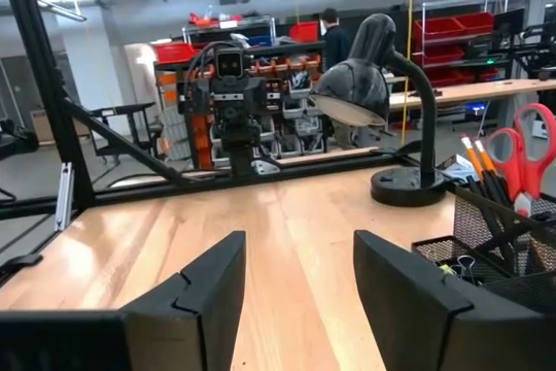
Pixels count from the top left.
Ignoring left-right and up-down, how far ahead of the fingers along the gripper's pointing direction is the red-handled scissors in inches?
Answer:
Around 9 in.
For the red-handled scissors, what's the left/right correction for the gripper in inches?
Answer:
Right: 10 in.
